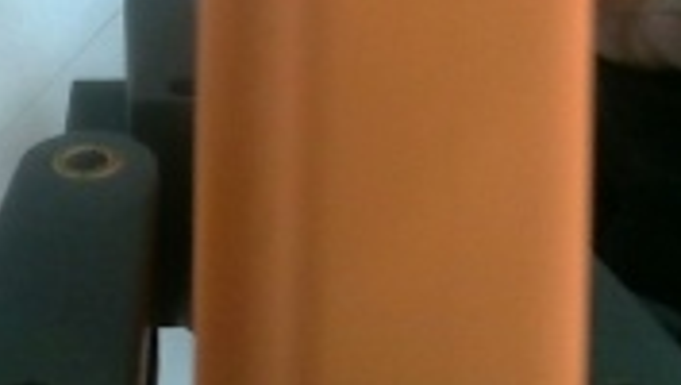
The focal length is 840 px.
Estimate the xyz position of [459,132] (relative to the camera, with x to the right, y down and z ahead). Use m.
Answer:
(0.006, -0.003, 0.047)

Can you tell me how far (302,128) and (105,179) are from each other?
38 millimetres

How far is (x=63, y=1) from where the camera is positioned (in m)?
0.23

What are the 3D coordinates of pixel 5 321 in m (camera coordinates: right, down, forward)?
(-0.025, 0.010, 0.060)

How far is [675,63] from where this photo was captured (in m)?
0.24

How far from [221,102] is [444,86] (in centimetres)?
1.3

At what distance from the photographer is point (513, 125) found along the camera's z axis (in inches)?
1.88

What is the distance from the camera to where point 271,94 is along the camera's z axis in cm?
4.6

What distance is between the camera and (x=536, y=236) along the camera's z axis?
0.160 feet

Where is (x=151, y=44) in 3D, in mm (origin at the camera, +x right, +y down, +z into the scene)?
(-24, -19, 102)

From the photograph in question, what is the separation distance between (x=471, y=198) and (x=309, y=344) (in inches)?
0.47

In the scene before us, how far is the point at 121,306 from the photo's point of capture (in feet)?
0.21

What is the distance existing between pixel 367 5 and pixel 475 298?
1.7cm

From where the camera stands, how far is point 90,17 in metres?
0.24

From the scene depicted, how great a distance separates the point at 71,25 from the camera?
228 mm

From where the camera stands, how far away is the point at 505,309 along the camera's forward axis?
0.05 m
